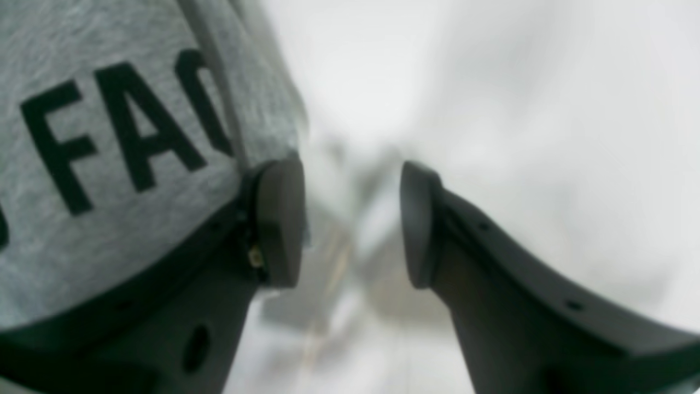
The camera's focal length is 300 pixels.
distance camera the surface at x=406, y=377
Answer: 117 mm
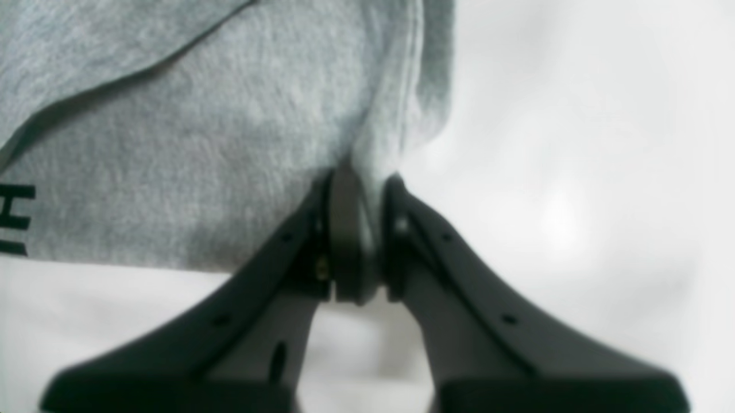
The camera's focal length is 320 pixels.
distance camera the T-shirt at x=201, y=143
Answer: 118 mm
